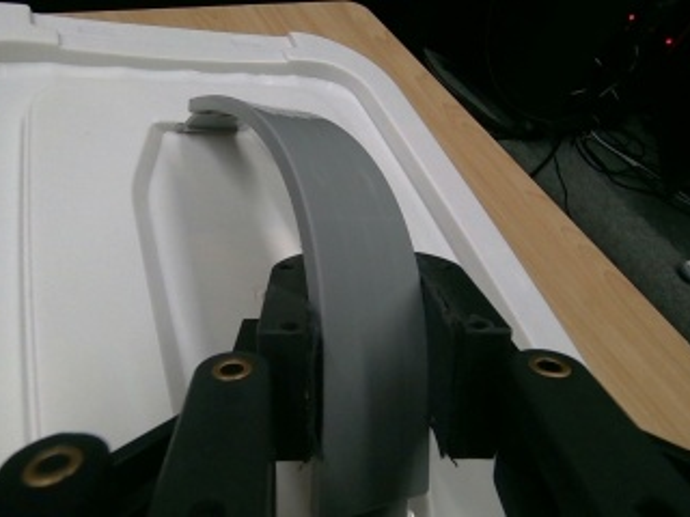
the surface at (602, 132) or the surface at (20, 362) in front = the surface at (20, 362)
the surface at (619, 261) or the surface at (33, 113) farther away = the surface at (619, 261)
the surface at (177, 328) → the surface at (602, 132) length = 1957 mm
relative depth the surface at (585, 166) wrt the surface at (177, 328) = 1451 mm
distance from the surface at (585, 166) to the surface at (537, 210) = 1437 mm
